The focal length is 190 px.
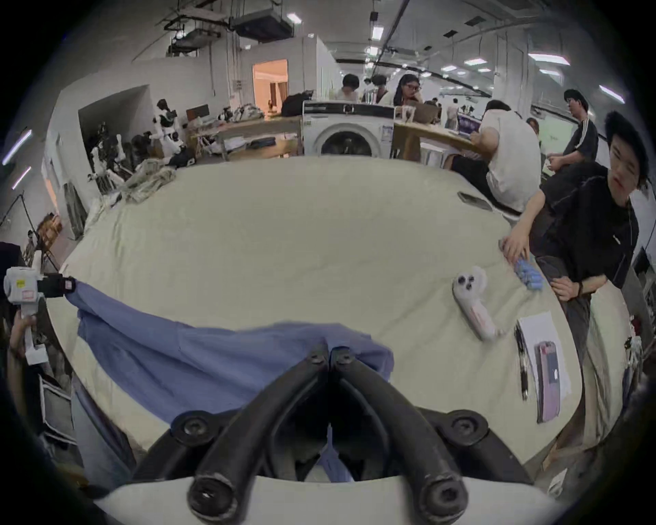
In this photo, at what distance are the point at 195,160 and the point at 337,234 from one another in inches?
162.40

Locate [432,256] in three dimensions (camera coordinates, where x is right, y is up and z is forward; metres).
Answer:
(0.218, 0.014, 0.367)

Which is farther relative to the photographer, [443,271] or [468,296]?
[443,271]

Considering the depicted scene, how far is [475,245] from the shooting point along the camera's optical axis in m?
0.399

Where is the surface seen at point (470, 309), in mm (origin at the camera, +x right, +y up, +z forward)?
(232, -75, 255)

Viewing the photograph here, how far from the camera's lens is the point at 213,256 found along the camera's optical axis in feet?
1.189

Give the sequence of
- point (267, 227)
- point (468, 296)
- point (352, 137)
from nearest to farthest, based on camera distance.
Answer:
point (468, 296), point (267, 227), point (352, 137)

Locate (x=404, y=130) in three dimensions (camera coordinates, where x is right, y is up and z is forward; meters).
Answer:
(0.484, 0.839, 0.986)

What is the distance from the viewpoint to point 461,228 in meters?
0.447

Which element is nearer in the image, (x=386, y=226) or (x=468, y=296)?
(x=468, y=296)

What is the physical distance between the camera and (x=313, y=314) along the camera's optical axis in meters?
0.279

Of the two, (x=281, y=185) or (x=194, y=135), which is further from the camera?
(x=194, y=135)

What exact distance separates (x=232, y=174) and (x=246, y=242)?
0.518 metres

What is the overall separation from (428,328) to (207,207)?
2.095 feet

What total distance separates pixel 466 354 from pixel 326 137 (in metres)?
1.330

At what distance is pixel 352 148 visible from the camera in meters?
1.159

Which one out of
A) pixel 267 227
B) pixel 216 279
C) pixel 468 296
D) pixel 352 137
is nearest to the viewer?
pixel 468 296

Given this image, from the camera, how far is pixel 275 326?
261 millimetres

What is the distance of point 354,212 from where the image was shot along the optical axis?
1.557 ft

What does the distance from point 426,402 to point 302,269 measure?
283 millimetres

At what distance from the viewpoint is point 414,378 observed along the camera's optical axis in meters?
0.210

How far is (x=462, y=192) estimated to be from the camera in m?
0.607

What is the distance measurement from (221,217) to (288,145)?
5.047 ft
